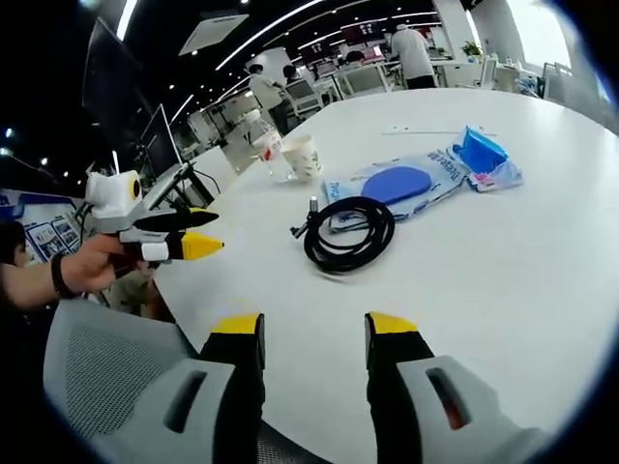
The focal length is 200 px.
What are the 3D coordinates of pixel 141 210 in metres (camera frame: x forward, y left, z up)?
(0.212, 0.241, 0.026)

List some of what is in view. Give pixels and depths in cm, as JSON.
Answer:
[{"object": "flat blue packet", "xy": [400, 188], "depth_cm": 26.6}]

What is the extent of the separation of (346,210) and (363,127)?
382 mm

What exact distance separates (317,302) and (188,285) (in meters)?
0.268

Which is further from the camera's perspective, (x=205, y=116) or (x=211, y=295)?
(x=205, y=116)

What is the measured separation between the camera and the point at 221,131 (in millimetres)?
4749

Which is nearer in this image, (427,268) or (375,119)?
(427,268)

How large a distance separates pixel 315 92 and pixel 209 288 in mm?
2903

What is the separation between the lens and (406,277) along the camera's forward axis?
7.31 inches

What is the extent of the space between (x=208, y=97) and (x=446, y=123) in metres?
5.974

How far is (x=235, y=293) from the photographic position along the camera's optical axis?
26.4 centimetres

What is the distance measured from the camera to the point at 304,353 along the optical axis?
0.171 m

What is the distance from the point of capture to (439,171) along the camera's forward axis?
25.3 cm

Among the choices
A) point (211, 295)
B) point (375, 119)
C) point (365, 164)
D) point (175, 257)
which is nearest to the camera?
point (175, 257)

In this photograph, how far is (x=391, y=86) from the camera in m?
1.718

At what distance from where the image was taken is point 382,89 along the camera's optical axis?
5.731ft

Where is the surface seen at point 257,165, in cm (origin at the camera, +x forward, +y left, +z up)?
(63.4, 18.2, 20.7)

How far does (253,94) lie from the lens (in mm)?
2848
